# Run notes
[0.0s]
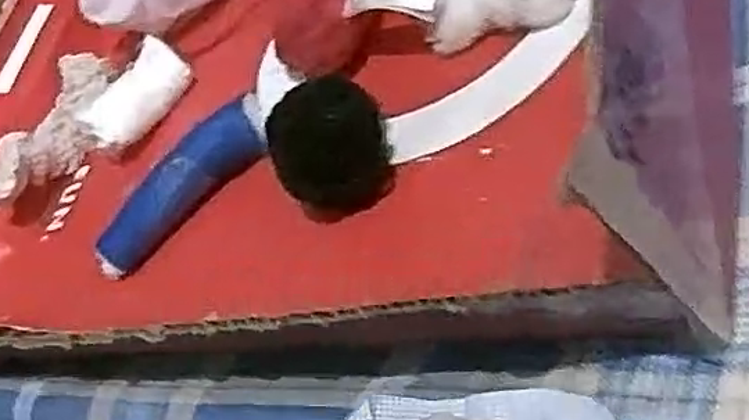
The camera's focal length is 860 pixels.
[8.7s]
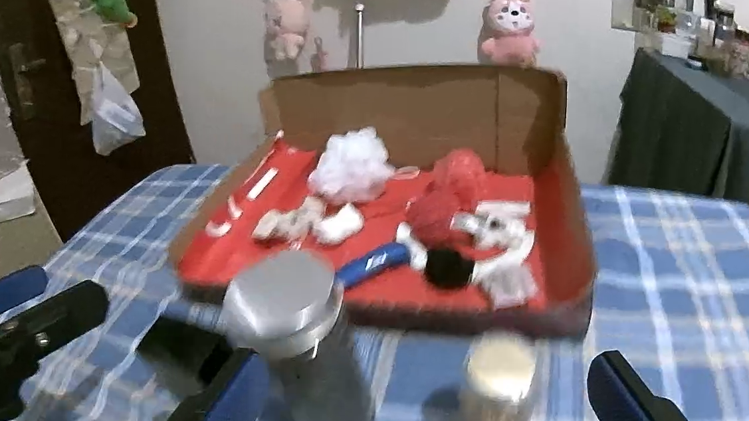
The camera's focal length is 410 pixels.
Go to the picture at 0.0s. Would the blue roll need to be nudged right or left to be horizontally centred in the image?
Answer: right
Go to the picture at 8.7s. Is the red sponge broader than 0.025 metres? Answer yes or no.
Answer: yes
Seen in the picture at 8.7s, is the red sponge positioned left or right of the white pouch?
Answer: right
